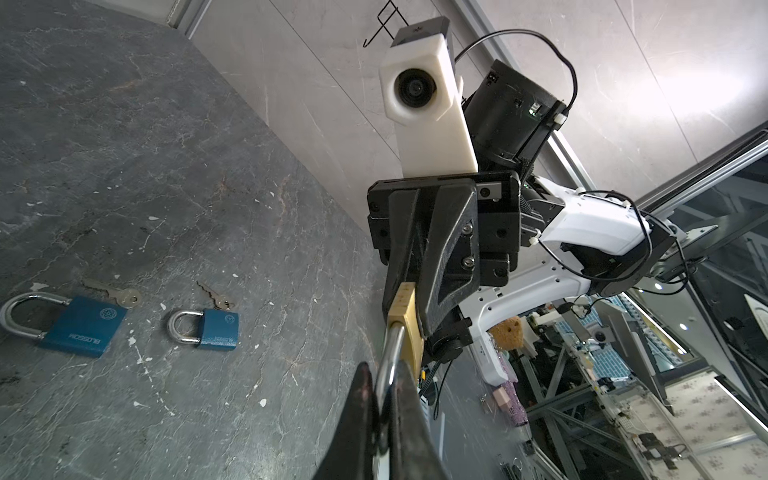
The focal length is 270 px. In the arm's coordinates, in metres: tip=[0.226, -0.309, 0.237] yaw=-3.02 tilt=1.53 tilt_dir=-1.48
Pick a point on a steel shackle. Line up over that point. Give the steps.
Steel shackle: at (388, 361)
Going straight down, the gripper lands at: (381, 382)
Offset right in the image ≈ -0.006 m (as if seen from straight overhead; perspective puts the point's pixel right of the landing spot)
Offset up in the image ≈ 0.001 m
Image right, in the arm's axes = (cos(yaw), sin(yaw)) = (cos(-3.02), sin(-3.02)) = (-0.993, -0.121)
Image up, in the arm's axes = (-sin(yaw), cos(yaw)) = (0.121, -0.993)
Move = offset right * image right + offset up * image up = -0.006 * (-0.993, -0.121) + 0.001 * (0.121, -0.993) = (0.006, 0.000) m
Goal = tip + move = (0.226, -0.309) + (0.006, 0.000) = (0.232, -0.309) m
Distance to move = sqrt(0.006^2 + 0.000^2) = 0.006 m
Lined up already (within 0.02 m)? 0.006 < 0.02, so yes
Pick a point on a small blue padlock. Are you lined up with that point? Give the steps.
Small blue padlock: at (216, 330)
Going straight down, the gripper lands at: (381, 382)
Offset right in the image ≈ -0.033 m
Offset up in the image ≈ 0.135 m
Image right, in the arm's axes = (cos(yaw), sin(yaw)) = (cos(-3.02), sin(-3.02)) = (-0.993, -0.121)
Image up, in the arm's axes = (-sin(yaw), cos(yaw)) = (0.121, -0.993)
Move = offset right * image right + offset up * image up = -0.033 * (-0.993, -0.121) + 0.135 * (0.121, -0.993) = (0.049, -0.130) m
Goal = tip + move = (0.226, -0.309) + (0.049, -0.130) = (0.275, -0.439) m
Distance to move = sqrt(0.049^2 + (-0.130)^2) = 0.139 m
Lined up (within 0.02 m)? 0.139 >= 0.02, so no
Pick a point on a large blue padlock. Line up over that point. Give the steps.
Large blue padlock: at (79, 328)
Going straight down, the gripper lands at: (381, 382)
Offset right in the image ≈ -0.115 m
Offset up in the image ≈ 0.086 m
Image right, in the arm's axes = (cos(yaw), sin(yaw)) = (cos(-3.02), sin(-3.02)) = (-0.993, -0.121)
Image up, in the arm's axes = (-sin(yaw), cos(yaw)) = (0.121, -0.993)
Move = offset right * image right + offset up * image up = -0.115 * (-0.993, -0.121) + 0.086 * (0.121, -0.993) = (0.125, -0.071) m
Goal = tip + move = (0.226, -0.309) + (0.125, -0.071) = (0.351, -0.380) m
Distance to move = sqrt(0.125^2 + (-0.071)^2) = 0.144 m
Lined up already (within 0.02 m)? 0.144 >= 0.02, so no
